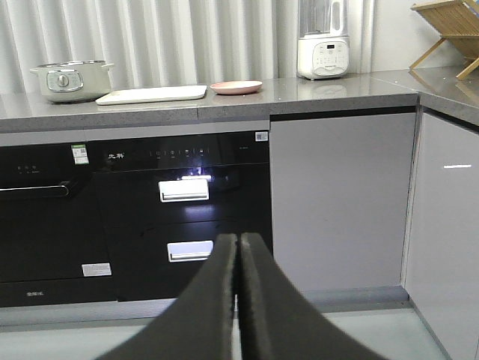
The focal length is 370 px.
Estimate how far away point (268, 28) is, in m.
1.670
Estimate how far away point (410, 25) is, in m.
1.653
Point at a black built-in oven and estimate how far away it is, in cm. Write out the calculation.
Pixel: (172, 193)
Edge pixels: (104, 221), (270, 210)
Span in pixels = √((270 - 104)² + (221 - 210)²) = 166 px
Actual span ≈ 57.6 cm
Depth = focal length × actual span / span in pixels = 370 × 57.6 / 166 = 128.4 cm
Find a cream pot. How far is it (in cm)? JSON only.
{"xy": [69, 82], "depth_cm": 136.5}
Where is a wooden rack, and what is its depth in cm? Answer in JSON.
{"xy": [454, 18], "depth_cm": 136.2}
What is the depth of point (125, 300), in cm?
141.5
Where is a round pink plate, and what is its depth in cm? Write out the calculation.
Pixel: (217, 88)
Edge pixels: (212, 88), (260, 86)
Span in pixels = √((260 - 212)² + (88 - 86)²) = 48 px
Actual span ≈ 17.4 cm
Depth = focal length × actual span / span in pixels = 370 × 17.4 / 48 = 134.1 cm
